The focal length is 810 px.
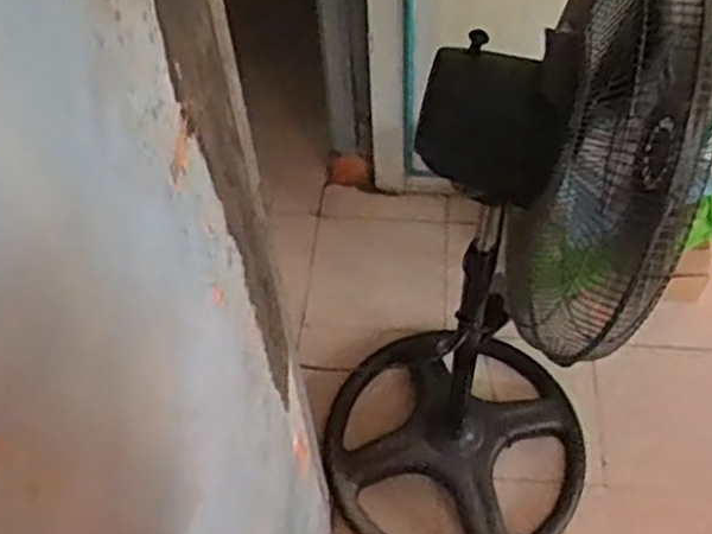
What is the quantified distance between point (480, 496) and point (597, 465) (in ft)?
0.738

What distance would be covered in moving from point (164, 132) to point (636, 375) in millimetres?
1338

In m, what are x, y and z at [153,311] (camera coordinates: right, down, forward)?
(-0.124, 0.027, 0.501)

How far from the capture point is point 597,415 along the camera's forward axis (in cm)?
155.0

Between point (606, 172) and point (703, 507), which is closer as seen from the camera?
point (606, 172)

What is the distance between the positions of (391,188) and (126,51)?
1.527 meters

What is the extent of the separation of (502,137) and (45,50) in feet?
2.091

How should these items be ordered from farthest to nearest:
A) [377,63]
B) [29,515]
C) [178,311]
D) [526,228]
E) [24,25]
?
[377,63]
[526,228]
[178,311]
[29,515]
[24,25]

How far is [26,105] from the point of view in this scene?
0.330m

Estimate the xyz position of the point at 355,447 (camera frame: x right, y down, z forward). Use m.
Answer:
(-0.001, 0.344, 1.565)

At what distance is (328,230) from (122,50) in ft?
4.838

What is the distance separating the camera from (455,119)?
0.897m

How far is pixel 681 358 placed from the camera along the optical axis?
1.624 meters

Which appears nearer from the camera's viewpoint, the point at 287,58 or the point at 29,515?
the point at 29,515

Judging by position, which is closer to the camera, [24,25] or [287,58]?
[24,25]

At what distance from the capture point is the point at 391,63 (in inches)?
67.11

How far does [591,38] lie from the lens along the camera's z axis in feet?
2.788

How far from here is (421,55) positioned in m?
1.698

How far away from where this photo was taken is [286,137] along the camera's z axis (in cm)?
186.8

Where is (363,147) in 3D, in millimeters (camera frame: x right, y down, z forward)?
(18, -280, 1877)

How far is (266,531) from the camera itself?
90.5 cm

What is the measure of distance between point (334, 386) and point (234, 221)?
101.6 centimetres

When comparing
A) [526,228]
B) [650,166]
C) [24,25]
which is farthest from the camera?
[526,228]
